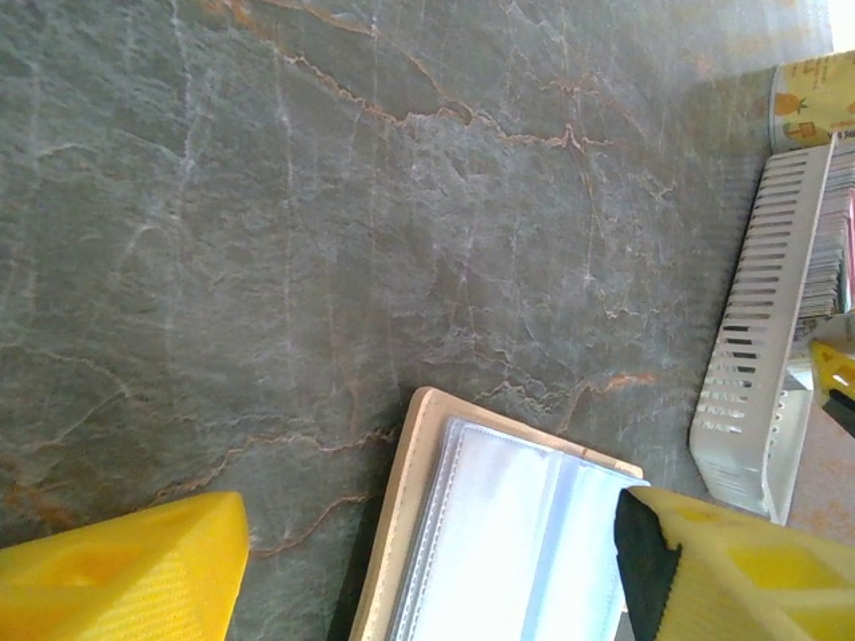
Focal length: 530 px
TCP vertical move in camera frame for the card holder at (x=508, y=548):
Down
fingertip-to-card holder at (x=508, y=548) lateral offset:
Right 1 inch
